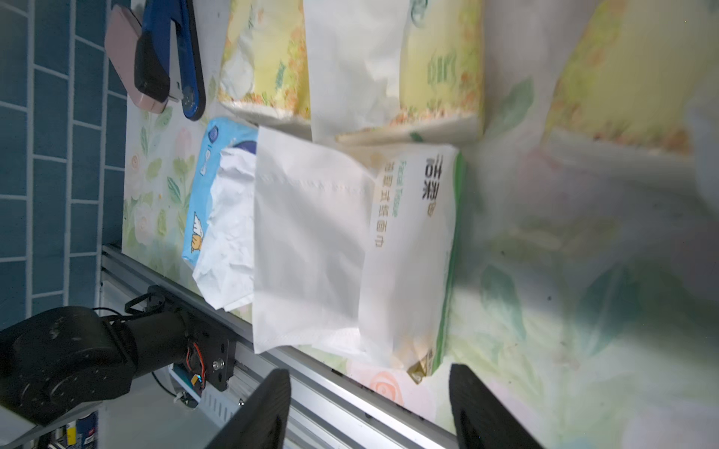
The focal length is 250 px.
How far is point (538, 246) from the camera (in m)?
0.158
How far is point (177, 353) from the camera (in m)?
0.307
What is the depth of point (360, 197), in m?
0.146
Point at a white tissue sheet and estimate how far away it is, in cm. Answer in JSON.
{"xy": [353, 31], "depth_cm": 15.1}
